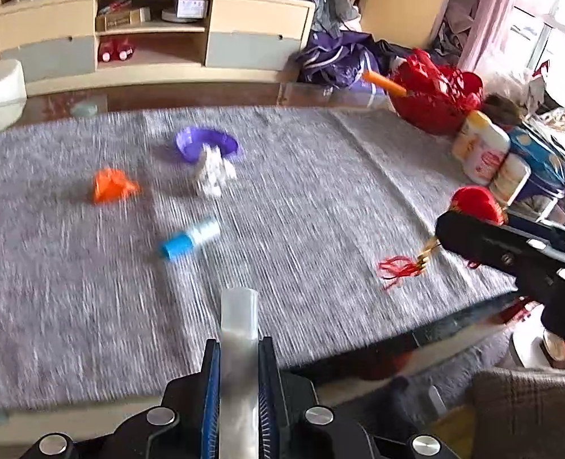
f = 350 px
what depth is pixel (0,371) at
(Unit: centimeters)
17.5 centimeters
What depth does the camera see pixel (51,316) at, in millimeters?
220 millimeters
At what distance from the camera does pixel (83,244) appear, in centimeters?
27.7 centimeters
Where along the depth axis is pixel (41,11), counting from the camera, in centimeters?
98.1 centimeters
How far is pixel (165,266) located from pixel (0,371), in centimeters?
16.4 centimeters
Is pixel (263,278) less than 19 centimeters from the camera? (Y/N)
N
